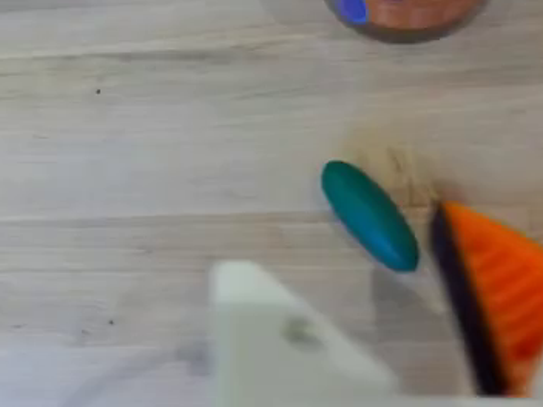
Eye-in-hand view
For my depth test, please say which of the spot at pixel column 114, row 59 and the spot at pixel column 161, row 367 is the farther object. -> spot at pixel column 114, row 59
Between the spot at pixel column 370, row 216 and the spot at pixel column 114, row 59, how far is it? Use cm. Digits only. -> 24.1
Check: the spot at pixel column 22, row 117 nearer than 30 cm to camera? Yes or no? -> No.
